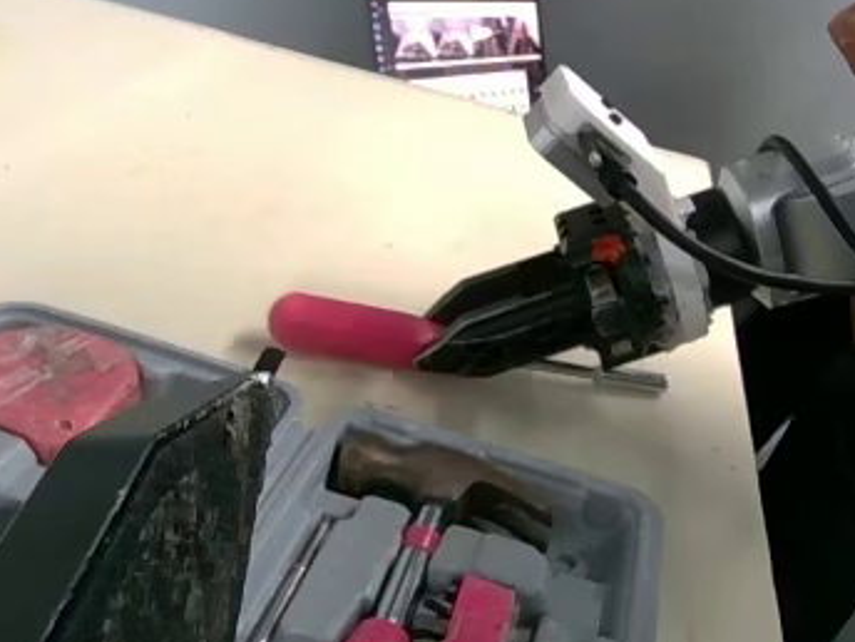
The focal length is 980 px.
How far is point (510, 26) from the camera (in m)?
1.127
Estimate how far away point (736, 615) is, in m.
0.319
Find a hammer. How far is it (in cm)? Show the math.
Position in the image: (376, 464)
Opposite edges: (337, 453), (550, 515)
Span in pixels = sqrt((550 - 337)^2 + (515 - 453)^2) = 222 px
Actual span: about 7.1 cm
Distance from the camera = focal length * actual span / span in pixels = 980 * 7.1 / 222 = 31.3 cm
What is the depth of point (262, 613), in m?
0.255
